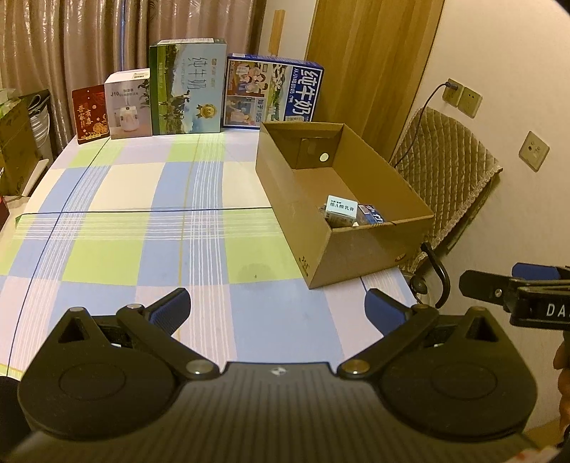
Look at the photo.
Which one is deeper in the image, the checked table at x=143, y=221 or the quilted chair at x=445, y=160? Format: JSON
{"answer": "quilted chair"}

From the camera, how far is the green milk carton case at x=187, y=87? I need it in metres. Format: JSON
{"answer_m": 0.610}

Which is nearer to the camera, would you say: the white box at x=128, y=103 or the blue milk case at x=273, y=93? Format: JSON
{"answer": "white box"}

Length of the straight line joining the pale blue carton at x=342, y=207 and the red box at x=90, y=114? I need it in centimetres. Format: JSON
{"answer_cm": 72.5}

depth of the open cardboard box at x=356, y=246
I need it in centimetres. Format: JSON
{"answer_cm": 36.2}

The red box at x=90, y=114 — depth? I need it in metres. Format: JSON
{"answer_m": 0.570}

